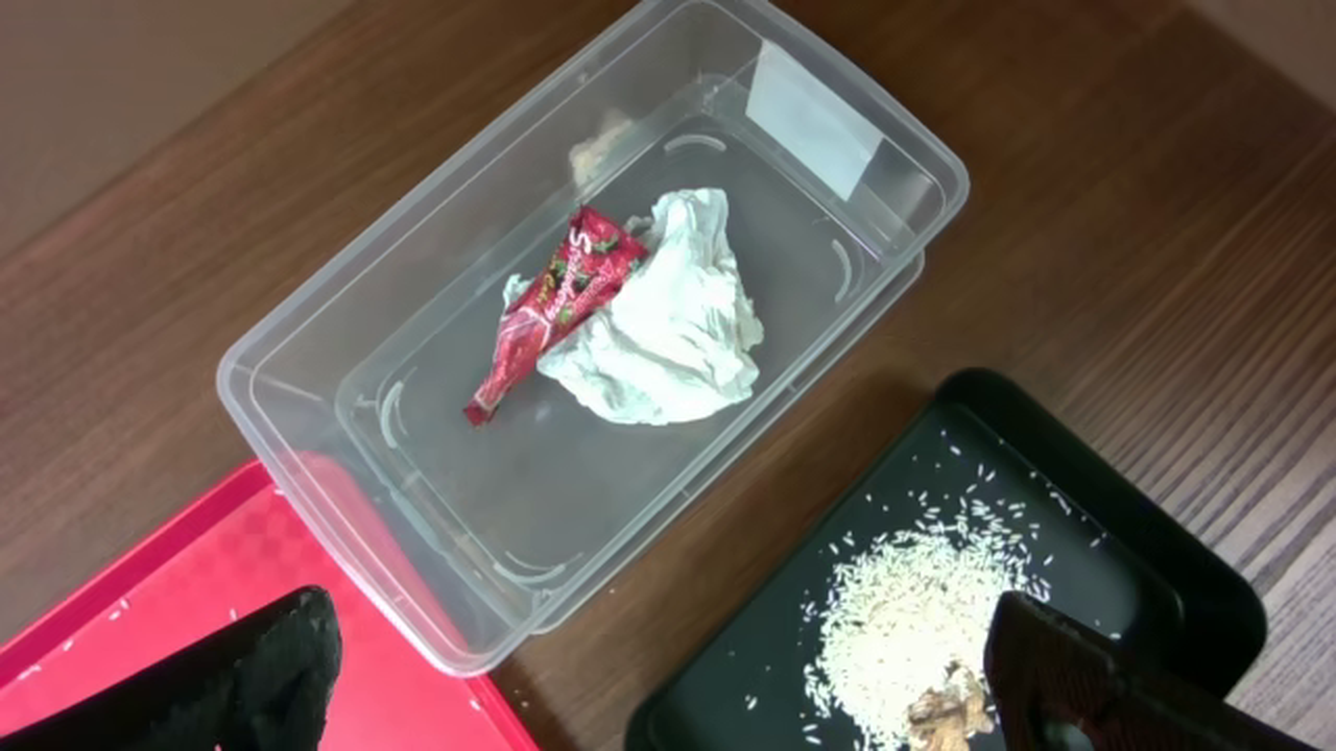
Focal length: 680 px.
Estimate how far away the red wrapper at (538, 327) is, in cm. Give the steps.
Real span ≈ 13.6 cm
Edge pixels: (469, 419), (616, 226)
Apparent span = √((616 − 469)² + (419 − 226)²) = 243 px
Distance from the camera = focal length × real span ÷ apparent span = 680 × 13.6 ÷ 243 = 38.1 cm
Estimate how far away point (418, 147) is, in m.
0.449
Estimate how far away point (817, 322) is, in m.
0.404
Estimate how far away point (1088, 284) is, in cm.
40.6
